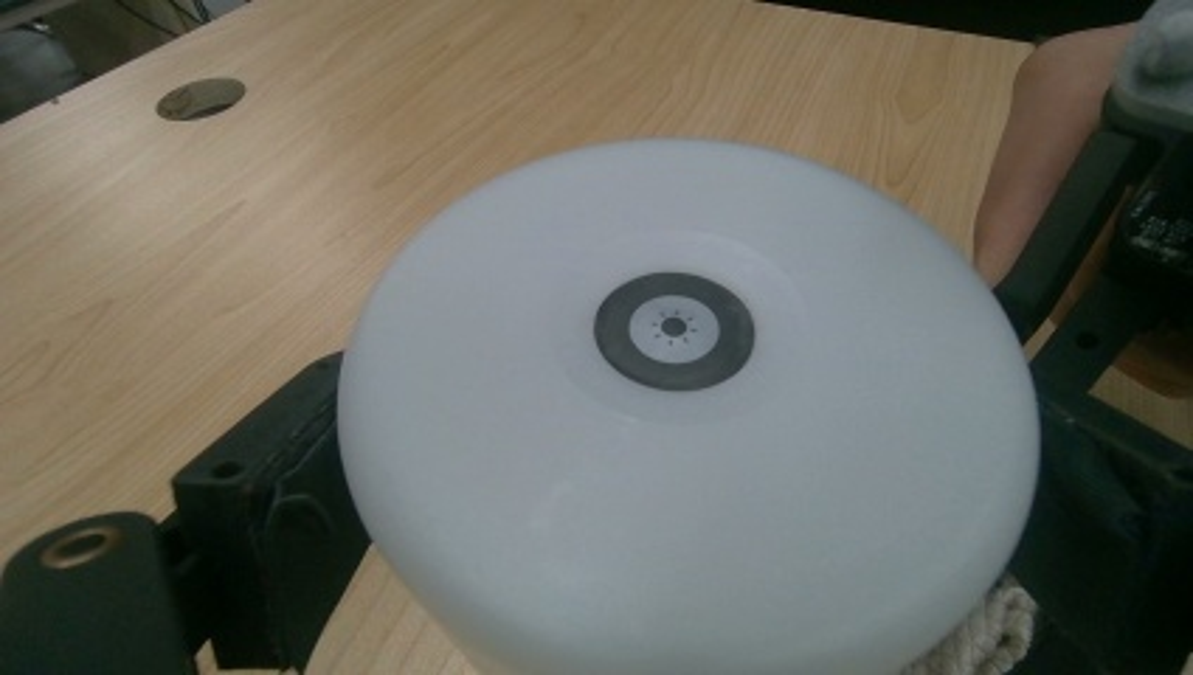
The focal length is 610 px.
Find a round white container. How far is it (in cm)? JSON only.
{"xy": [690, 409], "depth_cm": 5.9}
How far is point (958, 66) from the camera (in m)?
0.35
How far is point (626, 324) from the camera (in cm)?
6.6
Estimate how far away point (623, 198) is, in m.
0.08
